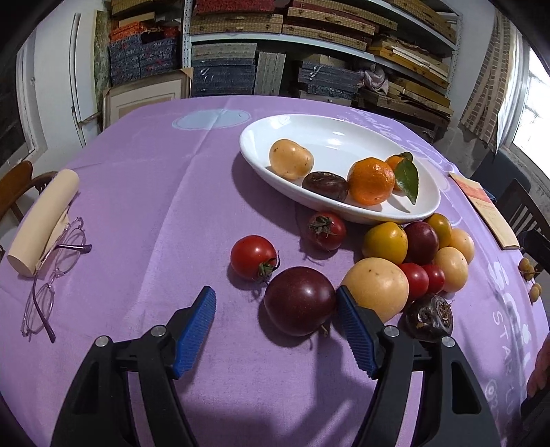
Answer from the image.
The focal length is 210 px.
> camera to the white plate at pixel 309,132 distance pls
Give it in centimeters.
about 30.4 centimeters
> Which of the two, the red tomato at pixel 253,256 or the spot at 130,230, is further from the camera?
the spot at 130,230
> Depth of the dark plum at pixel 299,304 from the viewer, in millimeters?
about 103 millimeters
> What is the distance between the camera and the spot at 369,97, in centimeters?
about 109.0 centimeters
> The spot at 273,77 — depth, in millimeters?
about 1044 millimeters
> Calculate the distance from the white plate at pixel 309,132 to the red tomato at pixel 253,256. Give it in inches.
about 10.1 inches
